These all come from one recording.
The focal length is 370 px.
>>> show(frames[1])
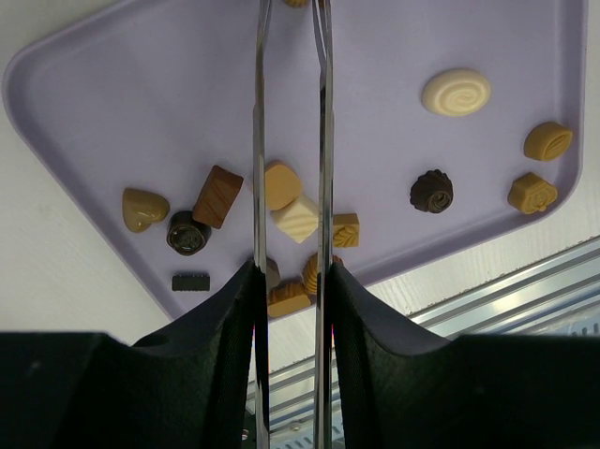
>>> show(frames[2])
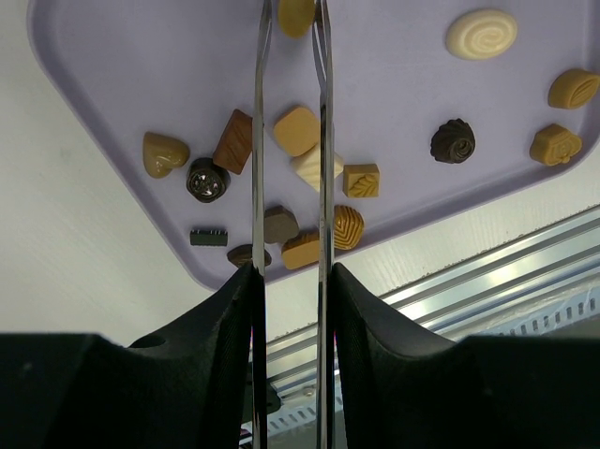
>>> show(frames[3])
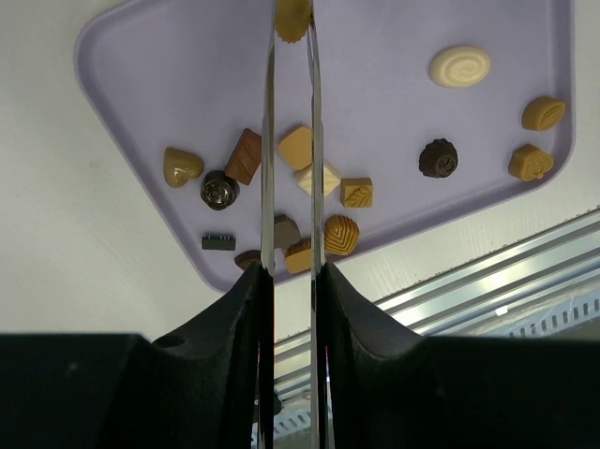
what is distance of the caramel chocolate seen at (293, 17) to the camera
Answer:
0.178 m.
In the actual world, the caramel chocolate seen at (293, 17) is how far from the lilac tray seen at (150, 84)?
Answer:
0.114 m.
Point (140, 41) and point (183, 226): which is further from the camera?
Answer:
Point (183, 226).
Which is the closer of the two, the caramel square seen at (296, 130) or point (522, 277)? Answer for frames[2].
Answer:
The caramel square seen at (296, 130).
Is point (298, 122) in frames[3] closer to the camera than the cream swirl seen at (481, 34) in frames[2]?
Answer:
No.
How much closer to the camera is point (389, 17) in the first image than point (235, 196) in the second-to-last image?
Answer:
0.059 m.
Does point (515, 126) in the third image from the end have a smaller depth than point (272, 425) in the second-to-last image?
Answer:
Yes.
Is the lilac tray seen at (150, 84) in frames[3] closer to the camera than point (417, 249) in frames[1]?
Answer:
Yes.
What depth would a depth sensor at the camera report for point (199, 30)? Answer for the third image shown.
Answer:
0.228 m.
